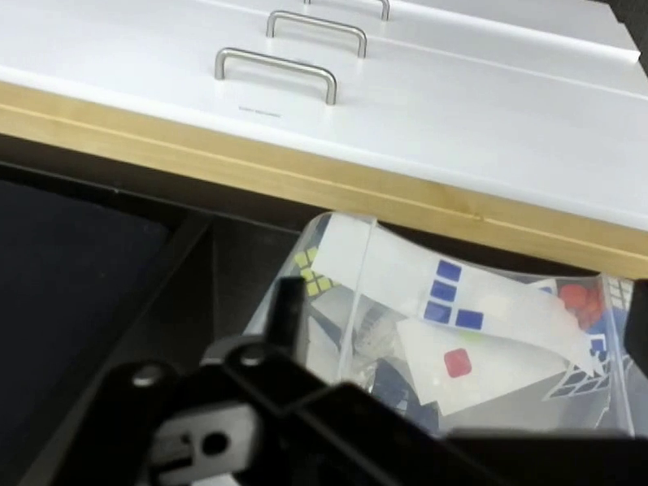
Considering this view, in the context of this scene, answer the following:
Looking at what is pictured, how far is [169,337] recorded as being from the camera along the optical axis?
39.0 cm

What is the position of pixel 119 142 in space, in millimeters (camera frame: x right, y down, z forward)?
(-154, -76, 460)

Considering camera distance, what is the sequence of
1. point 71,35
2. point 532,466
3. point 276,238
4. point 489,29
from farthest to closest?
1. point 489,29
2. point 71,35
3. point 276,238
4. point 532,466

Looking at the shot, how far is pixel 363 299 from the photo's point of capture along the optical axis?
1.141 ft

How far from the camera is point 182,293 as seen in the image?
15.72 inches

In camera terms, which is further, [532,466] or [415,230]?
[415,230]

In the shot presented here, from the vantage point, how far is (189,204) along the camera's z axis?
433 mm

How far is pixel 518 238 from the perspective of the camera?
1.364 feet

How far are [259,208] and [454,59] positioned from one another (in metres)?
0.370

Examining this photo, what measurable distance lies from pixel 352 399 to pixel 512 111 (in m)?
0.542

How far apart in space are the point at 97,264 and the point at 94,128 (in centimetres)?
12.1

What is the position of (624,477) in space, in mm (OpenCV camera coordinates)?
(45, 35, 86)

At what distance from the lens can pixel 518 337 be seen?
34.1cm

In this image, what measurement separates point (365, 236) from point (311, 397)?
26.8 centimetres

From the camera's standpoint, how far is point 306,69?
52.1 centimetres

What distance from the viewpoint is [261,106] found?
51.2cm

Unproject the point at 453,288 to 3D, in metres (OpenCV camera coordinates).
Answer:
(0.077, 0.027, 0.350)

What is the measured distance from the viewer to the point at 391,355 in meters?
0.337

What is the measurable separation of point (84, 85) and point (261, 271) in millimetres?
221

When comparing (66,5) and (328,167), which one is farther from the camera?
(66,5)

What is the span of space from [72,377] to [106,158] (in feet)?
0.687

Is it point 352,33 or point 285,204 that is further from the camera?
point 352,33

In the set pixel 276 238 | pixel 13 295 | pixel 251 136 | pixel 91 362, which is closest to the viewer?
pixel 91 362
